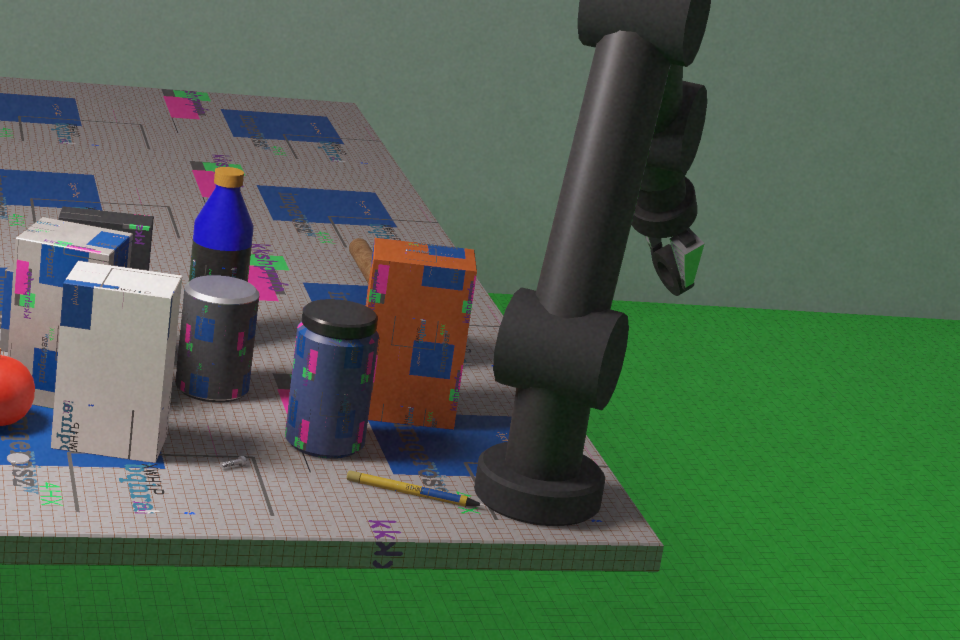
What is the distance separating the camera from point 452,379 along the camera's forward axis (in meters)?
2.06

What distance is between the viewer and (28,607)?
3341mm

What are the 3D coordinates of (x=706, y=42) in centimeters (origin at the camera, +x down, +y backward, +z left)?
(-66.9, -500.3, -54.6)

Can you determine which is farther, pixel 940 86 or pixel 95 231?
pixel 940 86

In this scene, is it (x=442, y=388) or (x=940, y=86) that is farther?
(x=940, y=86)

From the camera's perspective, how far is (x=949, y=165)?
526.9 centimetres

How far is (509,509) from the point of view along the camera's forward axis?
189.3 centimetres

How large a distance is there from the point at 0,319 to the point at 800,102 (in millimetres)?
3247

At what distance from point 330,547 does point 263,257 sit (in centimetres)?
74.5

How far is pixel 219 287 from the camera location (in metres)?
2.05

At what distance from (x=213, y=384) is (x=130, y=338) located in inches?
7.66

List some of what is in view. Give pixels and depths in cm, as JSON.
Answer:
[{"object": "box", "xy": [115, 361], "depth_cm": 187.2}]

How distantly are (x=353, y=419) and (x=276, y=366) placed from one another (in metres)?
0.24

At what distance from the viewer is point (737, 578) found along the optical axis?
12.481 feet

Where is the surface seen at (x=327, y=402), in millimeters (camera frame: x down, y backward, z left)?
(77, -1942, 143)

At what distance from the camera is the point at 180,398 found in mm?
2054

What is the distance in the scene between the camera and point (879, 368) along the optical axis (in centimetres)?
499.6

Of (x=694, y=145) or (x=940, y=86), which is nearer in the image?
(x=694, y=145)
